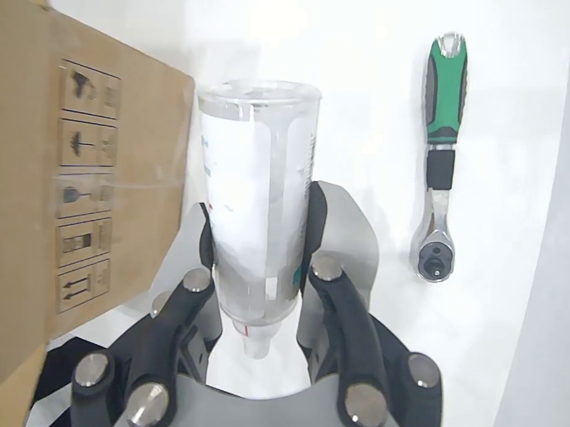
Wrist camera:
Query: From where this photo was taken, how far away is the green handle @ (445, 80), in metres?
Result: The green handle @ (445, 80) sits about 0.227 metres away.
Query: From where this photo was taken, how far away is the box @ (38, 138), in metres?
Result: The box @ (38, 138) sits about 0.175 metres away.
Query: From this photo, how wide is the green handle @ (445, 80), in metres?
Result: Around 0.030 metres, I'd say.
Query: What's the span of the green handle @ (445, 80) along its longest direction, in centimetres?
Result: That's around 8.9 centimetres.
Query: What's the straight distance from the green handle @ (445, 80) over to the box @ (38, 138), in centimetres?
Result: Estimated: 29.0 centimetres.
